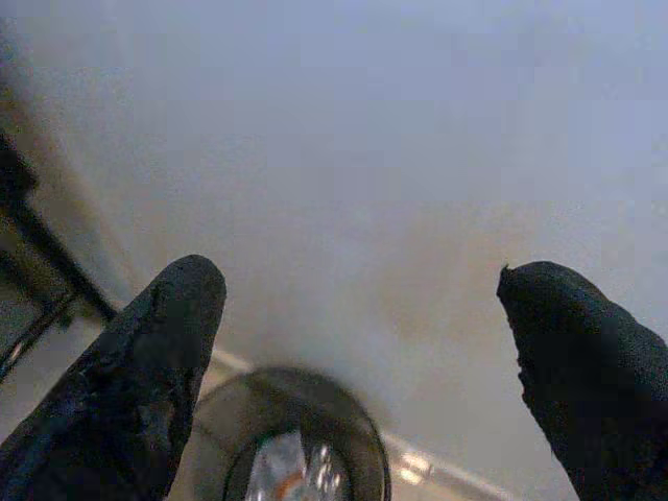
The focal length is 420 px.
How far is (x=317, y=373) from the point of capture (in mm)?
522

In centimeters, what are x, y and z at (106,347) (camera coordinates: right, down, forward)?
(-3.5, 1.6, 6.5)

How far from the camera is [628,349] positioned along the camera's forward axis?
0.219 feet

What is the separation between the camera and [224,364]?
0.686m

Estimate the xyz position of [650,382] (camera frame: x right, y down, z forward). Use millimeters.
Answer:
(47, 20, 62)

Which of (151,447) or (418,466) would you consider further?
(418,466)

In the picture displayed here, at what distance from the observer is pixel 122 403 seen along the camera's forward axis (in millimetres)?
61

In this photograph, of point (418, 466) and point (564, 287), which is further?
point (418, 466)

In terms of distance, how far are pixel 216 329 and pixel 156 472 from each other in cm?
3.2

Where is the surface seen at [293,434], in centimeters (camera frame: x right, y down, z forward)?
(-6.1, 28.8, 64.6)

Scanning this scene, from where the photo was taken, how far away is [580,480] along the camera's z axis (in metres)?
0.074

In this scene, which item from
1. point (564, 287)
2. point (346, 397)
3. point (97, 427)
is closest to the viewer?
point (97, 427)

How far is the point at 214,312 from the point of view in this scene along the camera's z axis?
3.58 inches

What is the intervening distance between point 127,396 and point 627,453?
7.4cm

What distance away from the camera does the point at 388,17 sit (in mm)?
168

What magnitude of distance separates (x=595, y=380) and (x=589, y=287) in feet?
0.064

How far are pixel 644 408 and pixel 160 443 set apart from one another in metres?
0.073

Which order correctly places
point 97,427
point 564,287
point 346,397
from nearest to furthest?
point 97,427 < point 564,287 < point 346,397

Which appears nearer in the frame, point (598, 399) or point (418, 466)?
point (598, 399)

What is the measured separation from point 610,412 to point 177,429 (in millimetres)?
71

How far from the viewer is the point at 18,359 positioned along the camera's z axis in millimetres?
691

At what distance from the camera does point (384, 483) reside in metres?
0.520

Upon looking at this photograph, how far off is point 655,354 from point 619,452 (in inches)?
0.63
